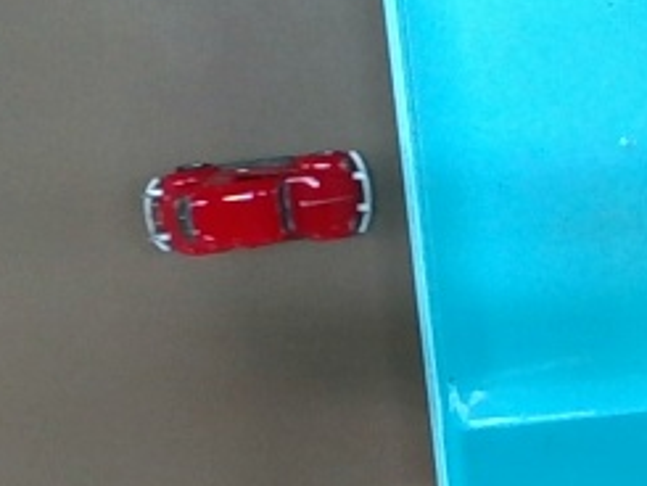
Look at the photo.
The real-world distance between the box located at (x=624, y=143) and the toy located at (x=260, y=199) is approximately 0.193 m.
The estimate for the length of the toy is 0.116 m.
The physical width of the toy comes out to 0.041 m.
